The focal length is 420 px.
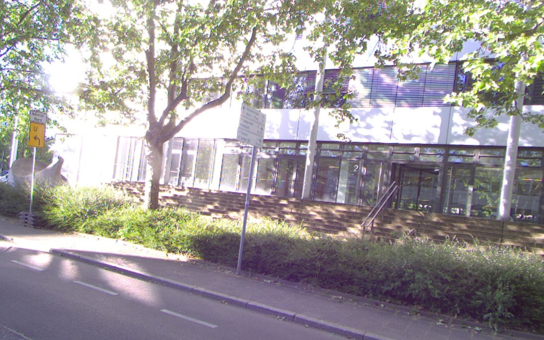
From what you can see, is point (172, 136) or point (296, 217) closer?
point (172, 136)

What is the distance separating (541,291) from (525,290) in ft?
0.69

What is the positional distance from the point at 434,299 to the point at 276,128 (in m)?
17.3

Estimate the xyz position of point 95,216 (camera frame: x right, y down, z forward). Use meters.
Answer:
(-5.32, 1.35, 12.16)

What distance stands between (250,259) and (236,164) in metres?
17.7

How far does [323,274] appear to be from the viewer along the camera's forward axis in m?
8.53

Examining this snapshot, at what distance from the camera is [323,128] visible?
22788mm

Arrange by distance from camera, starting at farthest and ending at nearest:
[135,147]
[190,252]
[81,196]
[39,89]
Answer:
[135,147] > [39,89] > [81,196] > [190,252]

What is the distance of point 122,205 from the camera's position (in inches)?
522

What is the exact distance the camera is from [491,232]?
14416 millimetres

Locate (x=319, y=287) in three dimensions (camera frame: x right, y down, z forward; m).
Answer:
(0.96, 2.30, 8.43)

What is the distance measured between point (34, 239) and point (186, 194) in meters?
10.4

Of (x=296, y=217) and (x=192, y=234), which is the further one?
(x=296, y=217)

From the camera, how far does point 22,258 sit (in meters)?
8.04

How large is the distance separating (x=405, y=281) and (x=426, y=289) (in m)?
0.40

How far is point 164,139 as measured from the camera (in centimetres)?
1178

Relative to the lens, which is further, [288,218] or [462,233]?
[288,218]

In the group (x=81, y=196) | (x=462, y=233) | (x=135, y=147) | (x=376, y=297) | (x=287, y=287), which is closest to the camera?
(x=376, y=297)

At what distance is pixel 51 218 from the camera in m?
12.3

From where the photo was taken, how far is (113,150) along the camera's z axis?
99.3 ft

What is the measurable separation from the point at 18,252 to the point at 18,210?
17.3ft

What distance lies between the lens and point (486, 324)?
7.08m

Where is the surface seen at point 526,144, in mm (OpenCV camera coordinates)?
(10619, -964, 18560)
